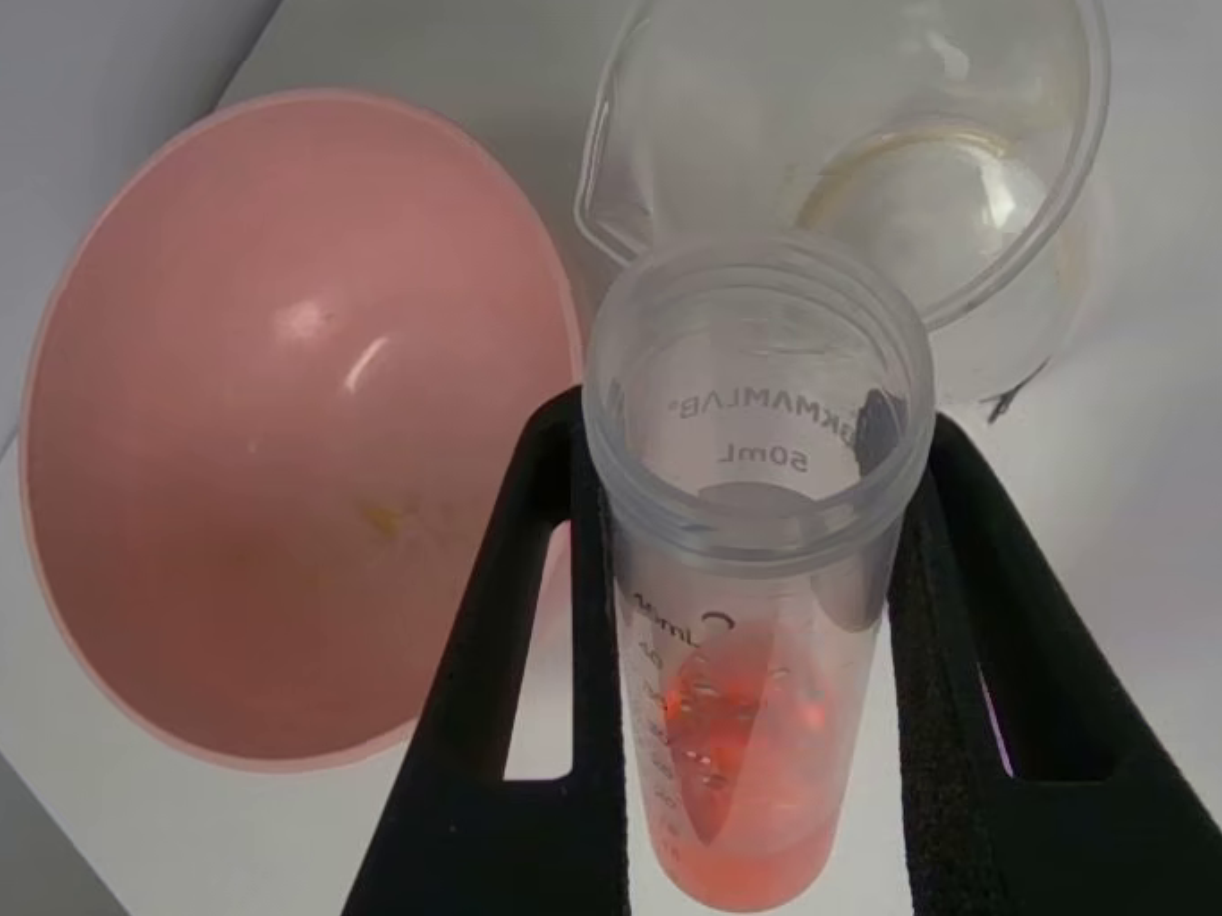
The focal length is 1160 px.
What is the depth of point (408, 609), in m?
0.308
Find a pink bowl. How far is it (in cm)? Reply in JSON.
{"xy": [306, 347], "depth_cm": 31.4}
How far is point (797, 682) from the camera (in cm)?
11.8
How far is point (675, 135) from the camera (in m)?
0.215
